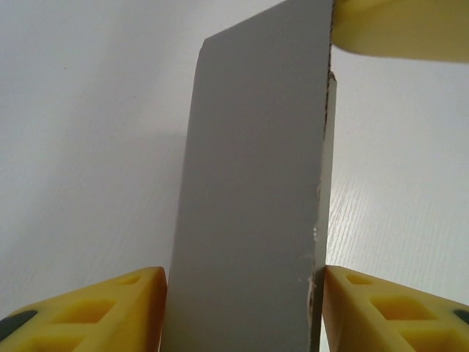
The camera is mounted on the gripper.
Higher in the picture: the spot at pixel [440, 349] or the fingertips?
the fingertips

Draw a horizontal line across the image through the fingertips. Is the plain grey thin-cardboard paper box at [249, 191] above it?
yes

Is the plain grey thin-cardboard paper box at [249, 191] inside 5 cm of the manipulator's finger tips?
yes

